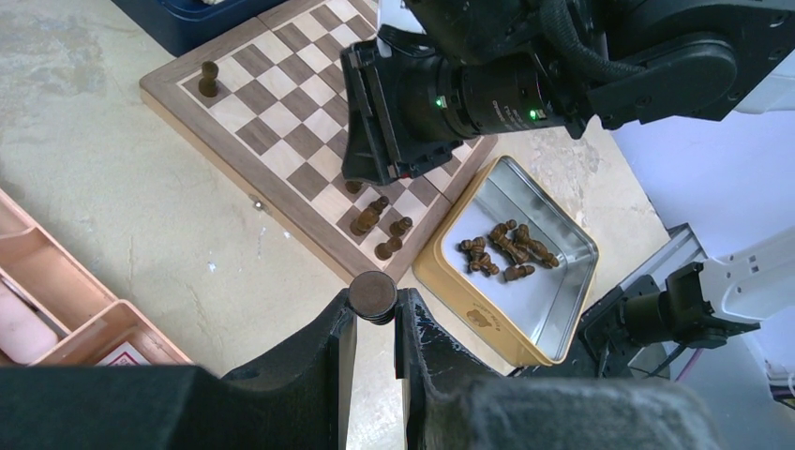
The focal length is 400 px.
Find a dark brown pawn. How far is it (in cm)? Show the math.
Location: (208, 83)
Opposite edges: (208, 61), (208, 97)
Span in the image = 97 - 61 = 36 px
Actual span ≈ 3.3 cm
Depth = focal length * actual span / span in the image = 400 * 3.3 / 36 = 36.7 cm
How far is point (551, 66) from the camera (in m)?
0.198
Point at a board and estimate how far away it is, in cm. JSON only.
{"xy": [269, 128], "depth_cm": 38.0}
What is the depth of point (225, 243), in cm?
35.1
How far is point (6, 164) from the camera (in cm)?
29.6
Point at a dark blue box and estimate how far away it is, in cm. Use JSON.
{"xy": [183, 22], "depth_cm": 34.9}
